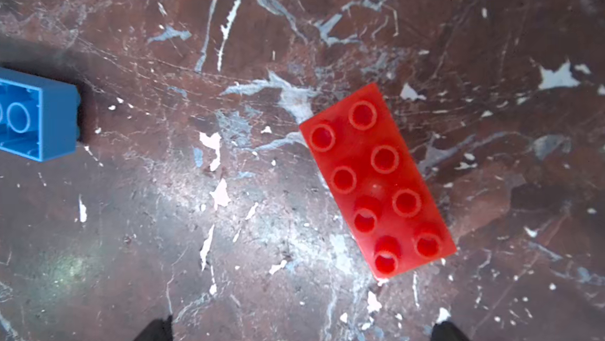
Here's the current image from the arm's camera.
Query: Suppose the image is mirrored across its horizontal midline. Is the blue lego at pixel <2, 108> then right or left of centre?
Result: Left
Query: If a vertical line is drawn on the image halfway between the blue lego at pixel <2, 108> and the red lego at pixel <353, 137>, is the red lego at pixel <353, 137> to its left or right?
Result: Right
